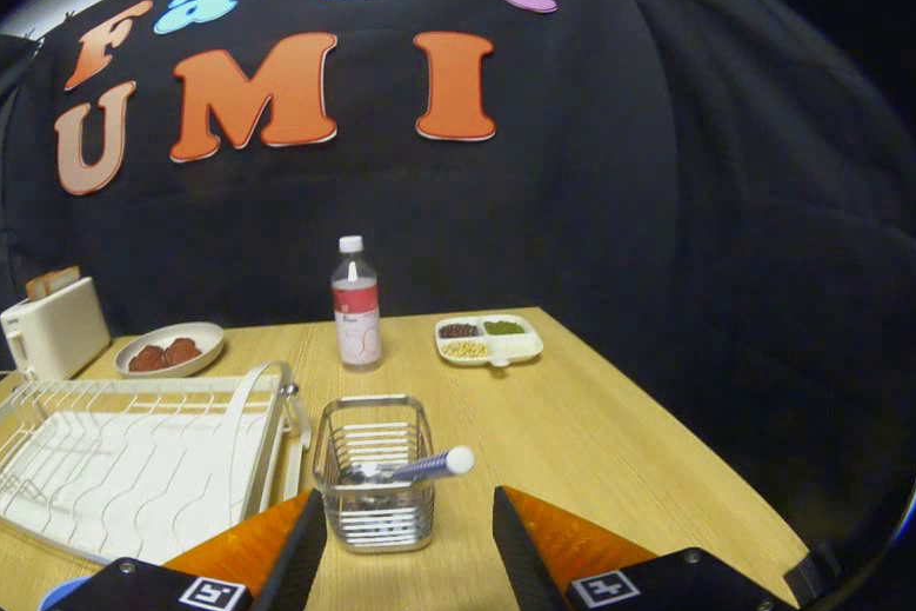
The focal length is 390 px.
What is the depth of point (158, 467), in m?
0.295
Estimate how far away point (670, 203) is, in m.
0.557
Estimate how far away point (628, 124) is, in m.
0.577
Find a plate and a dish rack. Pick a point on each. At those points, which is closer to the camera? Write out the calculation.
Plate: at (463, 350), depth: about 52.5 cm
Dish rack: at (124, 465), depth: about 29.0 cm
Depths: 29.0 < 52.5
Closer: dish rack
